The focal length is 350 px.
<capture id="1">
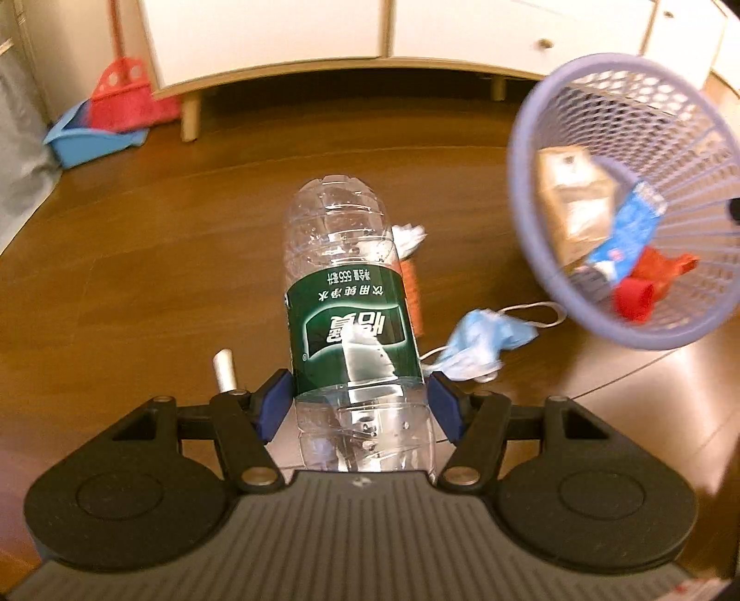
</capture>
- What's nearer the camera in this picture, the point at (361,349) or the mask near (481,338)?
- the point at (361,349)
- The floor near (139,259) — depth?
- 37.8 cm
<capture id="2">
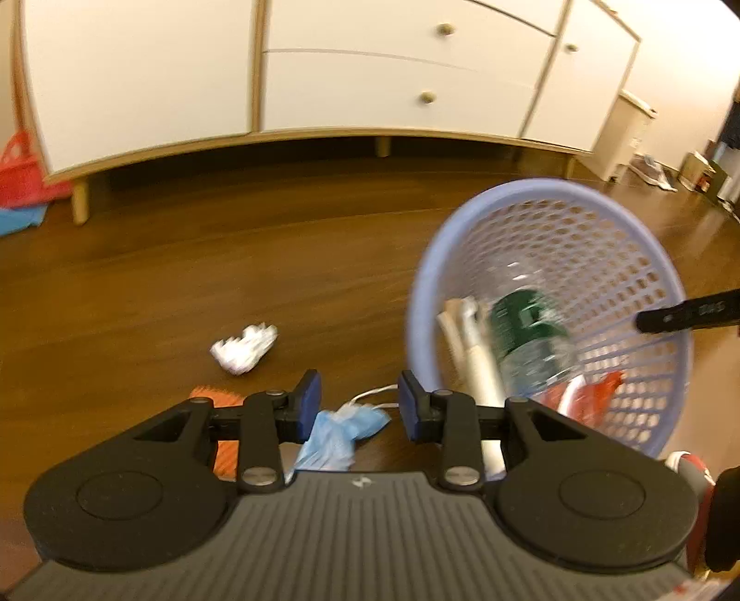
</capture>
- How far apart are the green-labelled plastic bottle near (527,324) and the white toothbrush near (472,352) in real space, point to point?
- 4.7 cm
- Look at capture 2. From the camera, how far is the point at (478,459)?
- 6.5 cm
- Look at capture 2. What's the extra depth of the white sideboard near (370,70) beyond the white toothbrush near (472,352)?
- 24.8 cm
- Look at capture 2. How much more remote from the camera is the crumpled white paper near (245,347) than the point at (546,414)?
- 27.6 cm
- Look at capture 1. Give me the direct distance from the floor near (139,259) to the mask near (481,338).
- 40.9 cm
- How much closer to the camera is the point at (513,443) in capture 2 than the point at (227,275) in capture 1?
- 28.8 cm
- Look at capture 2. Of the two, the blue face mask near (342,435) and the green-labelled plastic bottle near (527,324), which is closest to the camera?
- the green-labelled plastic bottle
